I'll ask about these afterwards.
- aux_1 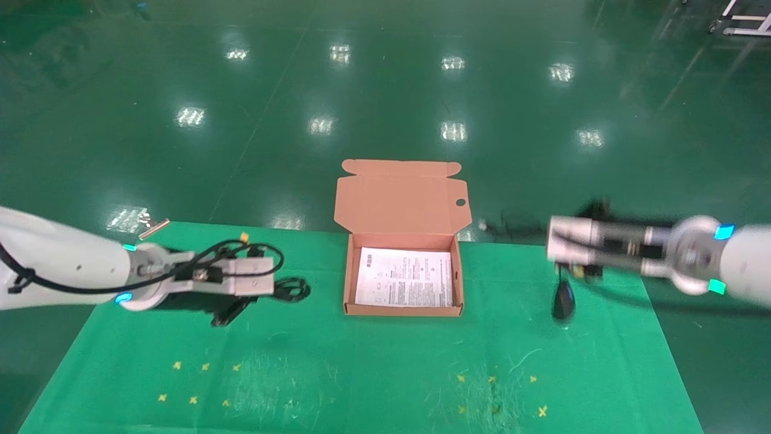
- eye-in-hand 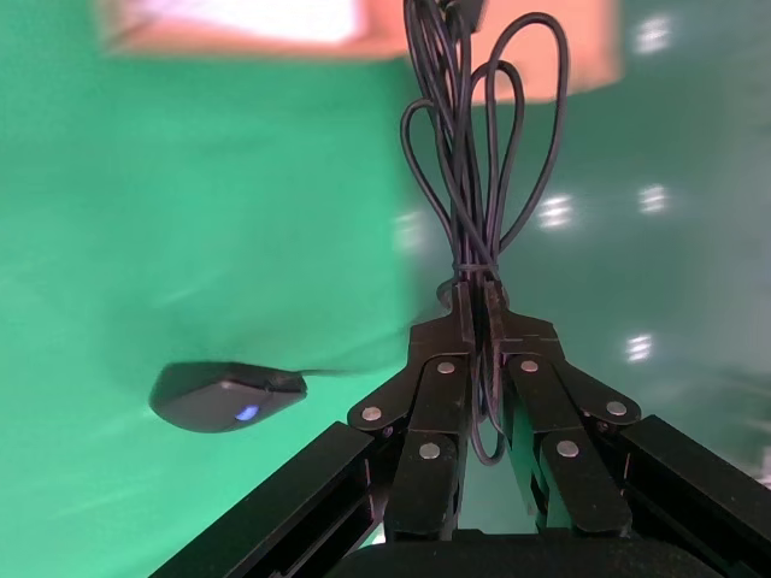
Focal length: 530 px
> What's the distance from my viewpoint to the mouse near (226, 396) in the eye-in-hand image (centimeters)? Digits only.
35.7
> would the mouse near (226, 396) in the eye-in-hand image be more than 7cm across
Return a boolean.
False
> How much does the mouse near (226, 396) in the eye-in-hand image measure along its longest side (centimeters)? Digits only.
10.6
